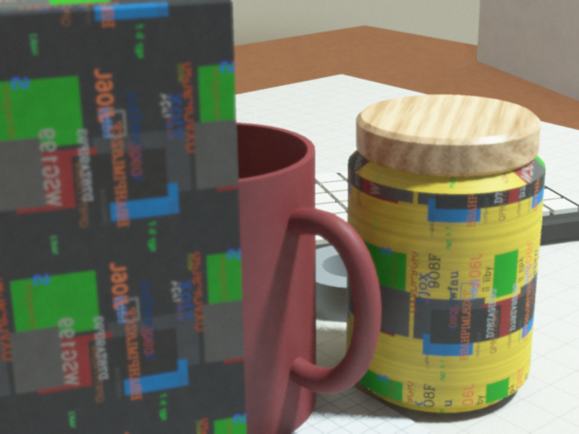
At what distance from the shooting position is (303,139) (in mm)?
403

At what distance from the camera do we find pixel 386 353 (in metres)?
0.409

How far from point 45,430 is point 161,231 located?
0.066m

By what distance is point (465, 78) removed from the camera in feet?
16.971

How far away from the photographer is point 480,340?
0.398 metres

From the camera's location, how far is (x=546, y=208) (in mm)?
595

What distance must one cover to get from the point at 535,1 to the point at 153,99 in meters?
4.963

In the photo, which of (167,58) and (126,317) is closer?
(167,58)

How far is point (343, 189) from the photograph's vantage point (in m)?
0.633

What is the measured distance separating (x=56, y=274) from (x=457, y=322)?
18.2cm

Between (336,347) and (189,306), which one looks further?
(336,347)

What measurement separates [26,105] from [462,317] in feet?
0.677

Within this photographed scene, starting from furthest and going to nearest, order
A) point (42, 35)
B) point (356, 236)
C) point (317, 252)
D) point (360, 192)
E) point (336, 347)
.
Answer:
point (317, 252), point (336, 347), point (360, 192), point (356, 236), point (42, 35)

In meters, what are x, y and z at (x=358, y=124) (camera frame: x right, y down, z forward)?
(0.028, -0.037, 0.401)

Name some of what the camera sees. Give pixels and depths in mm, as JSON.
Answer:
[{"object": "jar", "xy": [449, 246], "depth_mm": 382}]

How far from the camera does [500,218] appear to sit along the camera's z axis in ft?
1.253

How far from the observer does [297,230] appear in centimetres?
36.9

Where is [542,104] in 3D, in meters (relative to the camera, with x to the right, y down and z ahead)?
(1.170, -0.520, 4.638)
